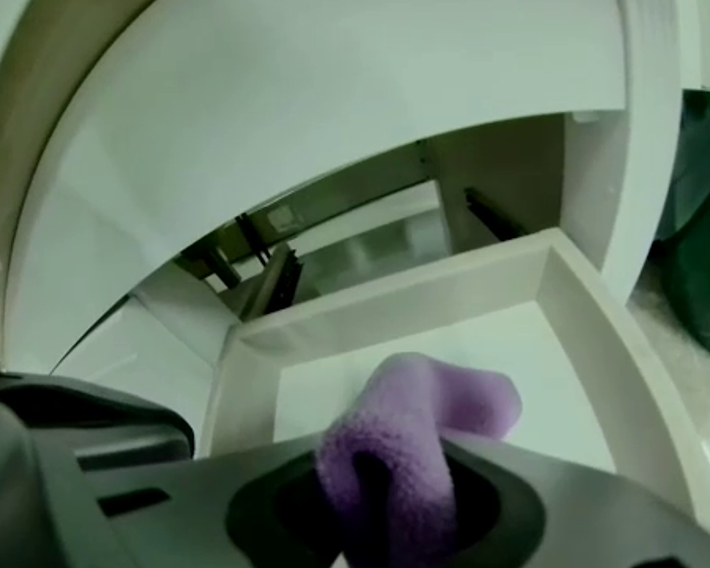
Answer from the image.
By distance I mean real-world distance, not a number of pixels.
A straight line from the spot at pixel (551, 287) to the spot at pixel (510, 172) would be 12.8 centimetres long.
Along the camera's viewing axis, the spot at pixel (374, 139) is 7.7 centimetres out.
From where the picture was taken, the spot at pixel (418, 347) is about 17.0 centimetres away.
